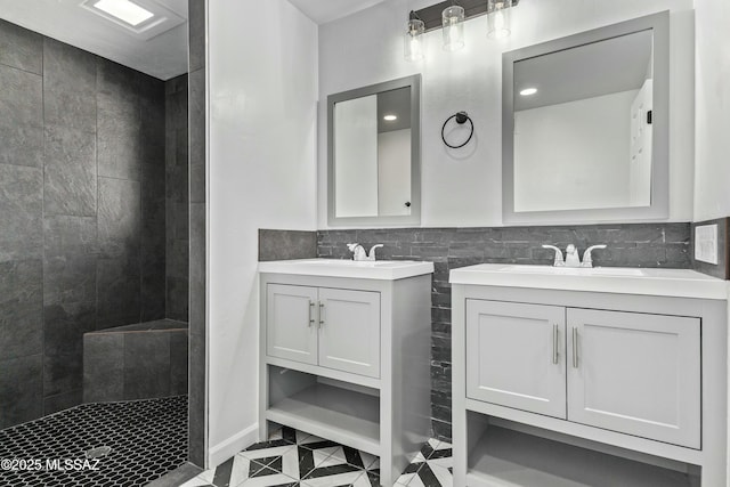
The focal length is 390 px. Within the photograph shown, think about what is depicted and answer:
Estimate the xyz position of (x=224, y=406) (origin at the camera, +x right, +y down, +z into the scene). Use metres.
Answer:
(-0.70, 0.81, 1.94)

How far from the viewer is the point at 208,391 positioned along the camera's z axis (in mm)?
1870

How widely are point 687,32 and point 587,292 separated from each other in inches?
48.7

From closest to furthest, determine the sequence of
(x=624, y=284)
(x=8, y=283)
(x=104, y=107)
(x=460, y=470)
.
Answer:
(x=624, y=284)
(x=460, y=470)
(x=8, y=283)
(x=104, y=107)

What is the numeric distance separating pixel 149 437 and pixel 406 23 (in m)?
2.76

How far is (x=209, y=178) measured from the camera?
1.87 meters

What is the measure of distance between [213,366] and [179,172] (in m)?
1.93

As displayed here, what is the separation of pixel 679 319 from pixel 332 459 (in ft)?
5.13

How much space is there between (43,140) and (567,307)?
3045 millimetres

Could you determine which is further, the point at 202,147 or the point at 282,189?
the point at 282,189

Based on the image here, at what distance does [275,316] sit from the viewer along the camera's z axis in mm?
2094

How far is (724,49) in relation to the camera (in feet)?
4.02

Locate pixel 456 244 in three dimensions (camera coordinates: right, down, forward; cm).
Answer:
(50, 1, 213)

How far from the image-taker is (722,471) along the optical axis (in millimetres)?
1174

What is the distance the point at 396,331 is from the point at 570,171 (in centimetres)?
113

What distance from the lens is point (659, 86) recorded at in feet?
5.49

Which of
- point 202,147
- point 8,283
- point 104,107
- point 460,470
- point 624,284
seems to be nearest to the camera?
point 624,284

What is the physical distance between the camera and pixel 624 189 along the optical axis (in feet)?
5.76

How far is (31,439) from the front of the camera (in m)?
2.14

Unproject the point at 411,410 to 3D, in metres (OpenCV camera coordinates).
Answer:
(0.23, 0.81, 1.91)

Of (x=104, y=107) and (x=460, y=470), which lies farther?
(x=104, y=107)

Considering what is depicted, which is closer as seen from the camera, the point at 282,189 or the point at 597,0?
the point at 597,0

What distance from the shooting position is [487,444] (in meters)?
1.80
